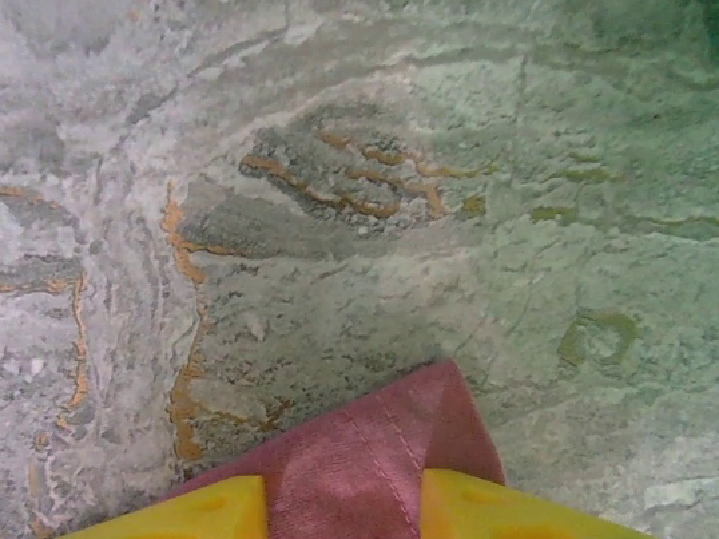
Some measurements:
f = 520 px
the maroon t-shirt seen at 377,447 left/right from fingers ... right: 0.006 m
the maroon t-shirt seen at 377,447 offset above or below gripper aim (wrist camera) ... up: 0.009 m
